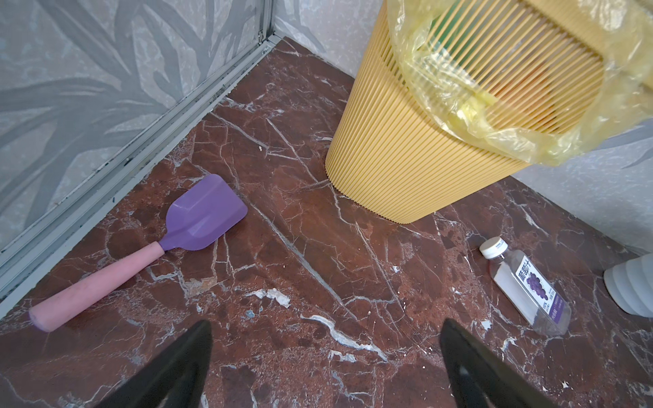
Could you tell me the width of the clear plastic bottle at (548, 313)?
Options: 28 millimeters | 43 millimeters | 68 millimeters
68 millimeters
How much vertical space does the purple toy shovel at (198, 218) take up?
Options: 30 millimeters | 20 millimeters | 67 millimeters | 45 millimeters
30 millimeters
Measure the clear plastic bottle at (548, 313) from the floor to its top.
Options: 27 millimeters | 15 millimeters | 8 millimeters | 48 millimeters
48 millimeters
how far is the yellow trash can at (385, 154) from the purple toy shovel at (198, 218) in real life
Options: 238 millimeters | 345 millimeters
238 millimeters
